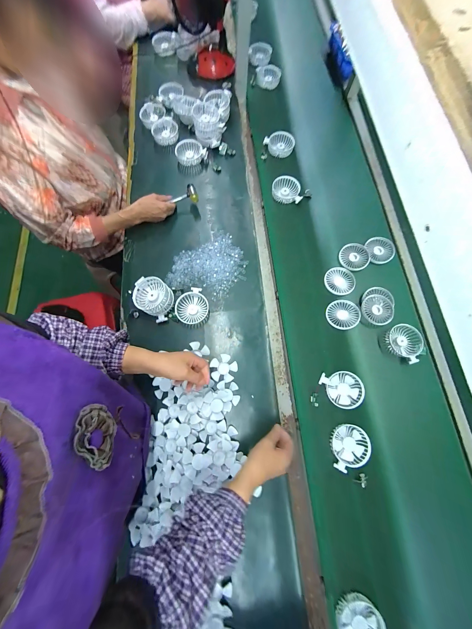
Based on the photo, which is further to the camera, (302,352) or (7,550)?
(302,352)

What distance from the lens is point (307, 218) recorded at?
742 mm

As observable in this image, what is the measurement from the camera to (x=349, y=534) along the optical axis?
51.3 cm

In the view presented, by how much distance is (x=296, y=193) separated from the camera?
2.470 ft

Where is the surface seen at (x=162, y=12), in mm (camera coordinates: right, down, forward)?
(-326, -1352, 1010)

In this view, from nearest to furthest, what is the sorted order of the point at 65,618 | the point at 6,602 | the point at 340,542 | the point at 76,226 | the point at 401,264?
the point at 6,602 < the point at 65,618 < the point at 340,542 < the point at 76,226 < the point at 401,264

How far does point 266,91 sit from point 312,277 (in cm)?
88.9

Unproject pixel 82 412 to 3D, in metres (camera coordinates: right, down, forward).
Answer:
(-0.182, 0.116, 0.268)

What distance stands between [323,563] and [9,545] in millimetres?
633

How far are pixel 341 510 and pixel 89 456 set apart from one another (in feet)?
1.861

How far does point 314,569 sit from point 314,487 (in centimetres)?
16.0

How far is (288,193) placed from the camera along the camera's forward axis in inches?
30.04

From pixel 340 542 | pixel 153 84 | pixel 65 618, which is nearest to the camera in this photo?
pixel 65 618

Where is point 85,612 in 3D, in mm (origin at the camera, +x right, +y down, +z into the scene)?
(-140, 277, 210)

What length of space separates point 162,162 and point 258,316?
675mm

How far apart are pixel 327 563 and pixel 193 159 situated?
3.872 ft

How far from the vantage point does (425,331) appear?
652mm

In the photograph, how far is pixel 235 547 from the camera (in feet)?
1.099

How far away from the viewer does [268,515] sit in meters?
0.534

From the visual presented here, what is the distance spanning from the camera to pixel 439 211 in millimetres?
160

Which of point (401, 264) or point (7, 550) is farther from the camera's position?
point (401, 264)

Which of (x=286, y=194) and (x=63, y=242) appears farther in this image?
(x=286, y=194)

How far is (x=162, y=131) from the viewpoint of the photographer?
0.812 metres
